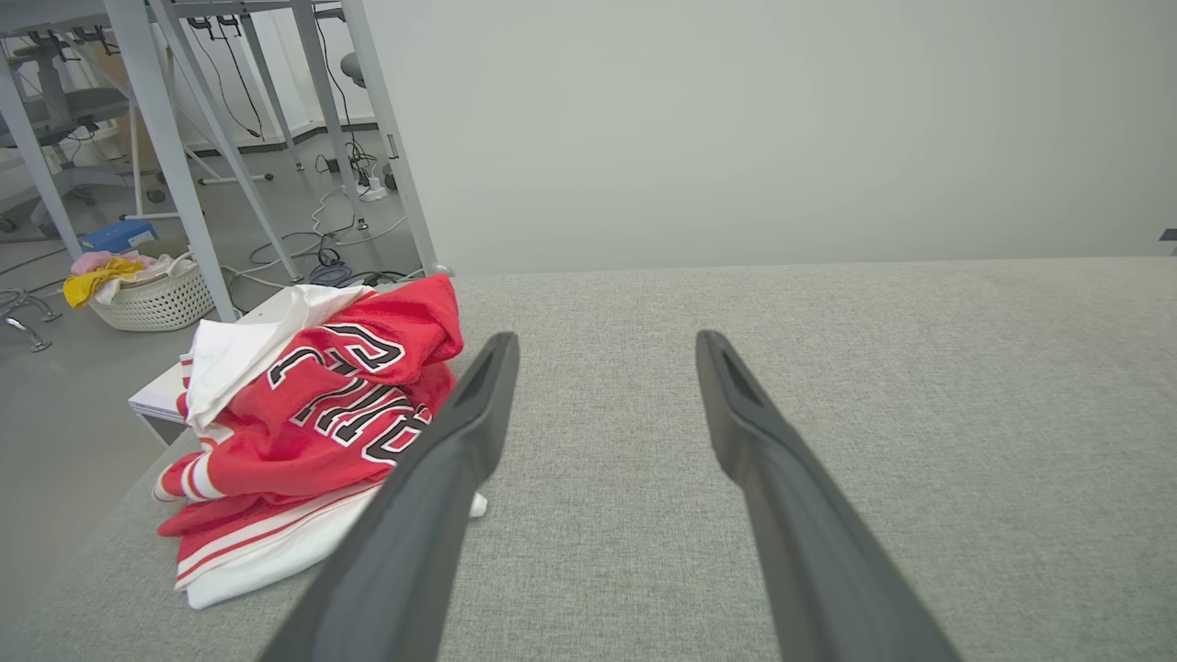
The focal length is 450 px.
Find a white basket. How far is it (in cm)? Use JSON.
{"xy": [161, 304], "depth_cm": 103.1}
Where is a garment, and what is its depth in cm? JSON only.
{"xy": [308, 412], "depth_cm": 24.1}
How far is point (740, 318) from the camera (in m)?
0.367
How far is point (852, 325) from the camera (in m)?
0.350
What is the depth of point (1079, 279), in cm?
39.7
